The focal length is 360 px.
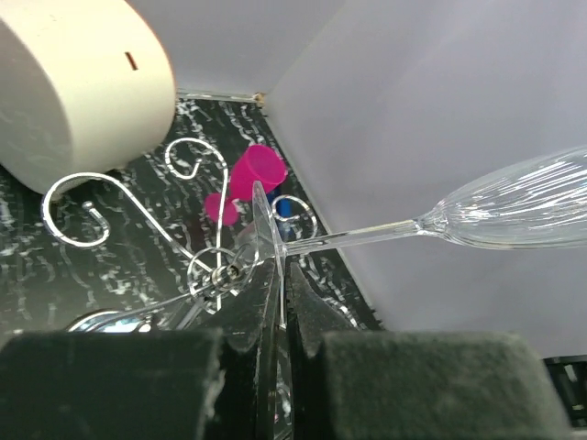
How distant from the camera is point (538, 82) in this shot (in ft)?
1.98

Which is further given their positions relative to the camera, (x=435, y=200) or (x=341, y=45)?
(x=341, y=45)

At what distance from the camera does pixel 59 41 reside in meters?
0.38

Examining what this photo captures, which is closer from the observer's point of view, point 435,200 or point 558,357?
point 558,357

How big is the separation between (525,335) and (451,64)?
21.55 inches

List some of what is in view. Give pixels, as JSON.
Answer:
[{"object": "wine glass", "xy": [514, 211]}]

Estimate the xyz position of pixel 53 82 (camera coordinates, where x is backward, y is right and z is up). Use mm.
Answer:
(-364, -239, 143)

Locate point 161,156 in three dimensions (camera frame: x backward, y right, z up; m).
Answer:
(-0.707, -0.246, 0.131)

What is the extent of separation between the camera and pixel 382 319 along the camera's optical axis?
2.905 feet

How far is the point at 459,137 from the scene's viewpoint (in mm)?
709

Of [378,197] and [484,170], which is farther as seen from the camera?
[378,197]

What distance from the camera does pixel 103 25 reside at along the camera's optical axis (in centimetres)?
42.4

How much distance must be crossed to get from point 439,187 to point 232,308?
0.75 m

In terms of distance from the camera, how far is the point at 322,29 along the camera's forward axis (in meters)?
0.89

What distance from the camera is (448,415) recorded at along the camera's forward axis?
0.03 metres

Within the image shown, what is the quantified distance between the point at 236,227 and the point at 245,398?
691mm

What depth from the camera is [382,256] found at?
880 millimetres

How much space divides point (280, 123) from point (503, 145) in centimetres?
58.0
